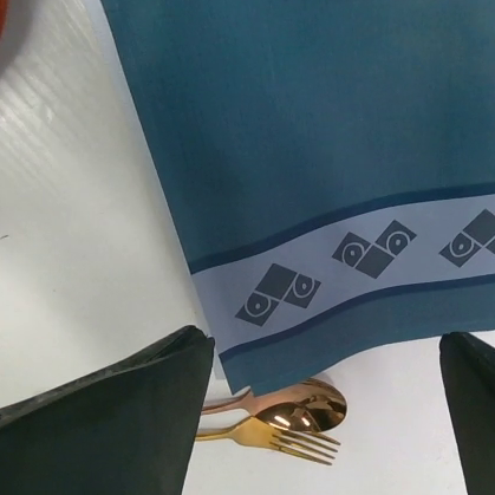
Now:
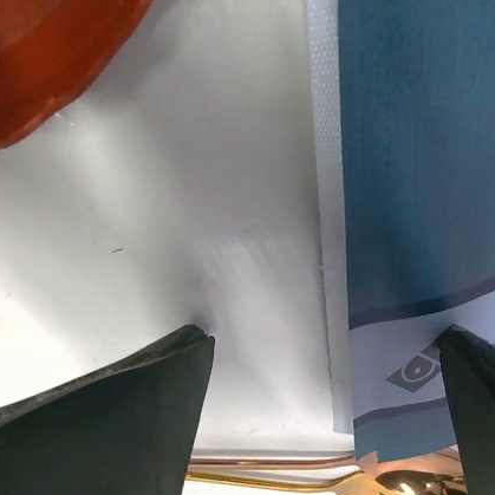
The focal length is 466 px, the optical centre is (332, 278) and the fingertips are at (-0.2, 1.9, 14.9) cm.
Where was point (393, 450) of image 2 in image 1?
[263, 384]
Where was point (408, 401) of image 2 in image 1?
[259, 334]
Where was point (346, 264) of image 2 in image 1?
[173, 222]
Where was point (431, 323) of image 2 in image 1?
[256, 264]
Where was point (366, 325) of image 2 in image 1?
[204, 270]
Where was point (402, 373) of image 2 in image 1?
[246, 310]
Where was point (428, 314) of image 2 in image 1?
[251, 257]
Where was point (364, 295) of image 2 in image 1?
[196, 246]
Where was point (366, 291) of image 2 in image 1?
[197, 242]
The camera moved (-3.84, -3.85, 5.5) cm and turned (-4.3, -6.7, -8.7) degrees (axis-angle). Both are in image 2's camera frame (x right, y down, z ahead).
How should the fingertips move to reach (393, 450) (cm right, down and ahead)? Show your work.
Same point in image 1: (263, 384)
Lens distortion: small
With the camera's turn undone = (263, 384) rotated by (4.3, 6.7, 8.7) degrees = (306, 340)
Shift in y = 340 - 450 = -110 px
Pixels from centre = 340 - 278 = 62 px
Depth = (focal length · move down - pixels from centre · move ahead) / shift = (466 · (-3.85) - 62 · 5.5) / (-110) = (-1794.1 - 341) / (-110) = -2135.1 / (-110) = 19.4 cm
Right of the camera = (x - centre x) · depth / focal length = (393 - 332) · 19.4 / 466 = 2.5 cm
Down from the camera = (y - centre y) · depth / focal length = (450 - 278) · 19.4 / 466 = 7.2 cm
From the fingertips = (right, down, depth) - fingertips = (2.5, 7.2, 19.4) - (-0.2, 1.9, 14.9) = (2.7, 5.3, 4.5) cm
Between the fingers? no
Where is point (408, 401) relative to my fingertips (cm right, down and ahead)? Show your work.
Same point in image 1: (259, 334)
Lens distortion: small
With the camera's turn undone = (259, 334) rotated by (4.3, 6.7, 8.7) degrees = (309, 291)
Shift in y = 291 - 401 = -110 px
Pixels from centre = 291 - 278 = 13 px
Depth = (focal length · move down - pixels from centre · move ahead) / shift = (466 · (-3.85) - 13 · 5.5) / (-110) = (-1794.1 - 71.5) / (-110) = -1865.6 / (-110) = 17.0 cm
Right of the camera = (x - centre x) · depth / focal length = (408 - 332) · 17.0 / 466 = 2.8 cm
Down from the camera = (y - centre y) · depth / focal length = (401 - 278) · 17.0 / 466 = 4.5 cm
From the fingertips = (right, down, depth) - fingertips = (2.8, 4.5, 17.0) - (-0.2, 1.9, 14.9) = (3.0, 2.6, 2.1) cm
Between the fingers? no
